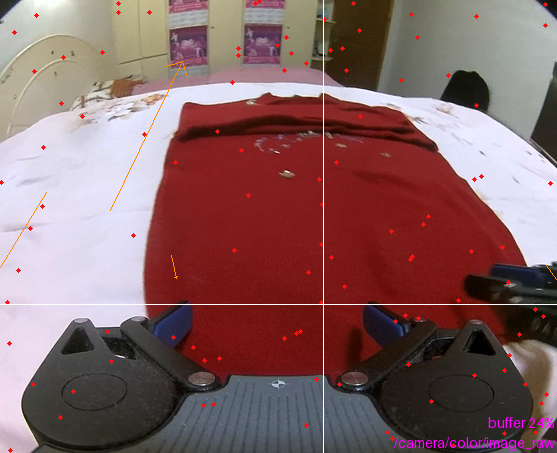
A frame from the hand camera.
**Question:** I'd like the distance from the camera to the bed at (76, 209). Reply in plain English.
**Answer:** Depth: 231 mm.

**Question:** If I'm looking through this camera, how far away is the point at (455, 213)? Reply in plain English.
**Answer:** 265 mm from the camera.

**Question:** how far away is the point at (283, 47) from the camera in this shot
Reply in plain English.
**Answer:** 2217 mm or so.

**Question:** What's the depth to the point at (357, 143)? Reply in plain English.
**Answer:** It's 360 mm away.

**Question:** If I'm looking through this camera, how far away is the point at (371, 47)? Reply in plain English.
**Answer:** Depth: 2669 mm.

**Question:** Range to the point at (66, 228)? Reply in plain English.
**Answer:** Roughly 209 mm from the viewpoint.

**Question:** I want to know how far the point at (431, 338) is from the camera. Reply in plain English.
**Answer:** It's 81 mm away.

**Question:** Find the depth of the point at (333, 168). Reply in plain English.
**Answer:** Around 300 mm.

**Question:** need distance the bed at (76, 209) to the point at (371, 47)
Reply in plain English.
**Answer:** approx 3864 mm

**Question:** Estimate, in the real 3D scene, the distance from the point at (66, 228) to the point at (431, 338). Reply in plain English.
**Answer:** About 317 mm.

